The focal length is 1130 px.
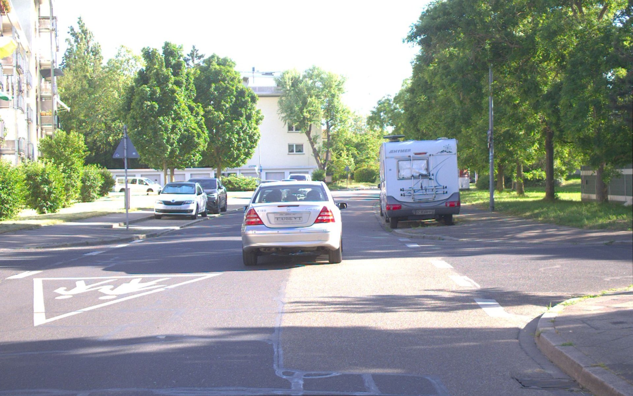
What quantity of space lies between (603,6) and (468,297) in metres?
24.4

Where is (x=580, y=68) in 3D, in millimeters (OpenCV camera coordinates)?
(7622, -3562, 32374)

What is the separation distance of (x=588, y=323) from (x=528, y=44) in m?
25.1

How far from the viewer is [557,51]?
1377 inches

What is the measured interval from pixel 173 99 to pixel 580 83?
43836 millimetres

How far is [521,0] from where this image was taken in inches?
1438

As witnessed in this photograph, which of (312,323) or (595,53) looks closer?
(312,323)

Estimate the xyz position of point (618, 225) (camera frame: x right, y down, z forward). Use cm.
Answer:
(741, 77, 2755)

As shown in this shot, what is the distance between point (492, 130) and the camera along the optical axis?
42.4 meters

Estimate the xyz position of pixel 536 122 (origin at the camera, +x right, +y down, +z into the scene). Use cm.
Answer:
(752, -239, 3823)

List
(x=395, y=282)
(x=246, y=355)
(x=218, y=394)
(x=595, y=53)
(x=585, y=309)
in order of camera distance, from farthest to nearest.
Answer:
(x=595, y=53) > (x=395, y=282) > (x=585, y=309) > (x=246, y=355) > (x=218, y=394)

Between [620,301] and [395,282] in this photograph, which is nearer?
[620,301]

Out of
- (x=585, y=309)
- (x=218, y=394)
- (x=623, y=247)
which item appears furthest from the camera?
(x=623, y=247)

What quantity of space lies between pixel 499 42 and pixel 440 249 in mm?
15235

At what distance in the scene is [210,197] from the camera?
4562cm

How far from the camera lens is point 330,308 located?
13.1 meters

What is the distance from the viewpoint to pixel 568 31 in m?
32.4

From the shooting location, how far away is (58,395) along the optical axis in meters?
8.19

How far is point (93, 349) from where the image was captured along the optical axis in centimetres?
1023

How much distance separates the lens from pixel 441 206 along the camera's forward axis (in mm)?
33942

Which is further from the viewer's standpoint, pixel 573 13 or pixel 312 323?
pixel 573 13

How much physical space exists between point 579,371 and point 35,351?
4830 millimetres

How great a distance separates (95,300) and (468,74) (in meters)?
22.6
